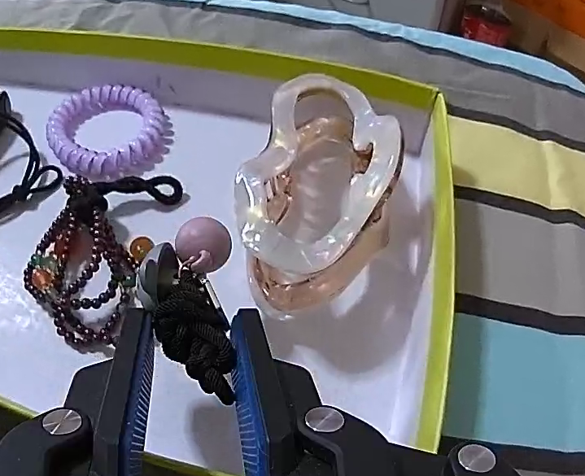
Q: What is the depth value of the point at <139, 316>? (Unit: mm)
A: 112 mm or so.
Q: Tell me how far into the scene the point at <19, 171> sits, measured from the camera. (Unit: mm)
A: The camera is 182 mm from the point at <19, 171>.
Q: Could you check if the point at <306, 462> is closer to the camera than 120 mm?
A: yep
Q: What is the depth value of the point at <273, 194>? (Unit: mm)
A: Maybe 139 mm.
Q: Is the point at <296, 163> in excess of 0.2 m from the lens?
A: nope
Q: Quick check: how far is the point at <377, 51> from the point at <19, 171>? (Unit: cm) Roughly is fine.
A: Roughly 19 cm in a straight line.
